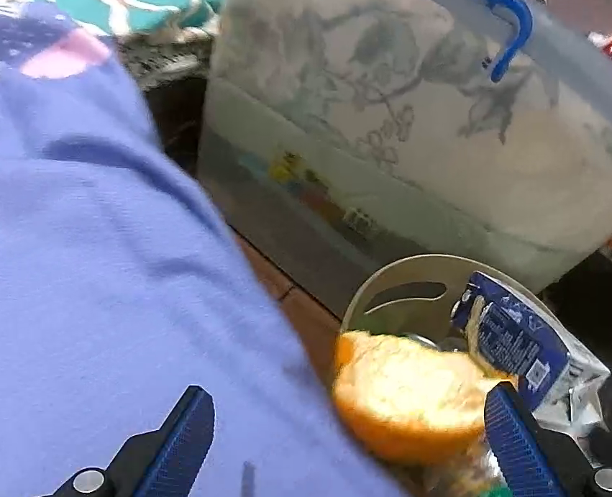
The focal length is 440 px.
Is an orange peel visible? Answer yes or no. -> Yes.
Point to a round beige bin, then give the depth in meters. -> column 405, row 273, 0.299 metres
